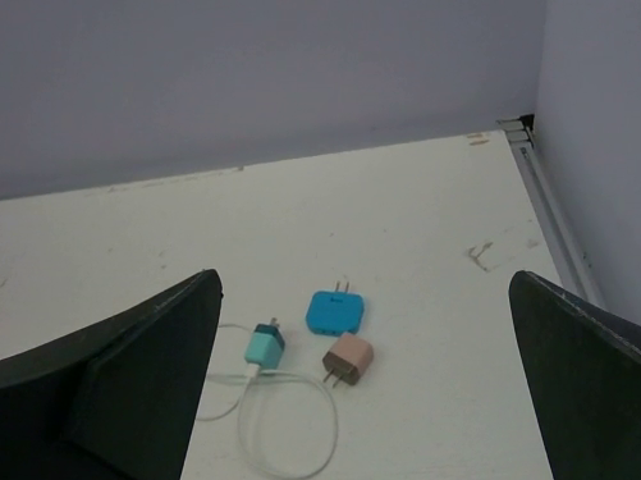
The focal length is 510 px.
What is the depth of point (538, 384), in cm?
12.5
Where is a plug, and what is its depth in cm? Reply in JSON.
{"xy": [334, 311], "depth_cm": 60.7}
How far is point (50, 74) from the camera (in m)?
0.77
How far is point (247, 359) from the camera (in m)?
0.55
